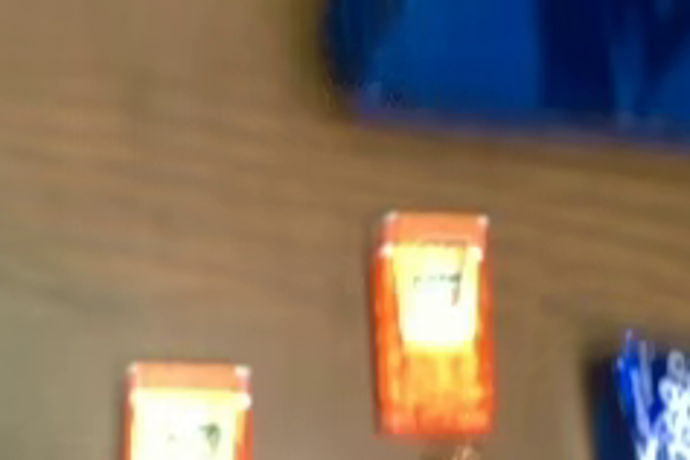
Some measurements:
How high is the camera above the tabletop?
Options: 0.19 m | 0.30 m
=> 0.30 m
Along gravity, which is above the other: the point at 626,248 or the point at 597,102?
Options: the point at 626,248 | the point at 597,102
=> the point at 597,102
